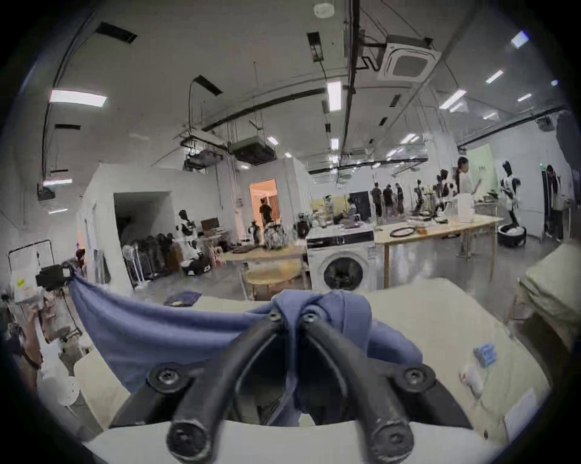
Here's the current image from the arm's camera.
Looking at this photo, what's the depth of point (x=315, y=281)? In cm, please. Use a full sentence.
Point (x=315, y=281) has a depth from the camera of 150.5 cm.

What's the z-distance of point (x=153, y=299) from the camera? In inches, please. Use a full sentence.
Measured from the camera, point (x=153, y=299) is 97.4 in away.

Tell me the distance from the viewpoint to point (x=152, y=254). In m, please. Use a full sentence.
From the viewpoint of this photo, point (x=152, y=254) is 3.905 m away.

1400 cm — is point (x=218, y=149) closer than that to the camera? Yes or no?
yes

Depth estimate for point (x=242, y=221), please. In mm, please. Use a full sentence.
Measured from the camera, point (x=242, y=221) is 6705 mm away.

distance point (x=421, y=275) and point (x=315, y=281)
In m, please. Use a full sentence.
The 3D distance between point (x=421, y=275) and point (x=315, y=281) comes to 1.761 m.

